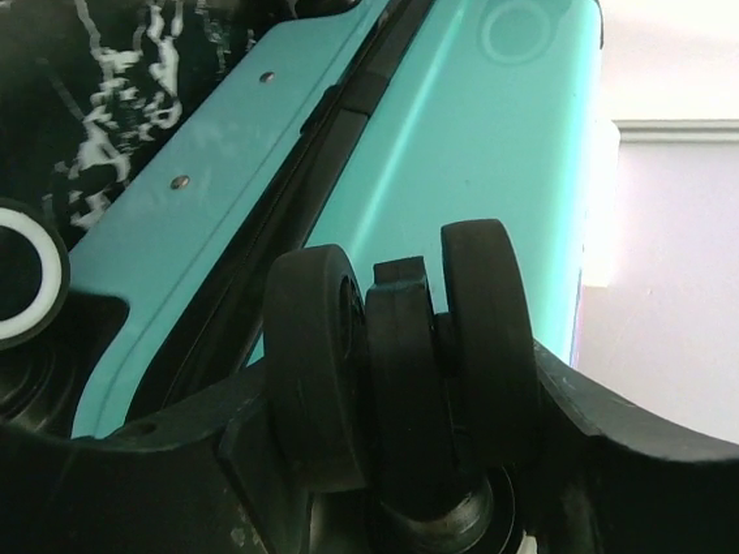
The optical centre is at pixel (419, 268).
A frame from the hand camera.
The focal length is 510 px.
[request] Find x, y, z, in centimetres, such that the round wheel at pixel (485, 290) is at the fingertip point plus (x, y, z) along the camera axes x right, y down, z forward.
[reply] [1.5, -1.5, -4.9]
[request] Locate the luggage relative to the gripper fingertips. Express the answer as x, y, z in centimetres on the camera axes x right, y down, z forward.
[reply] [-1.1, -9.2, 9.9]
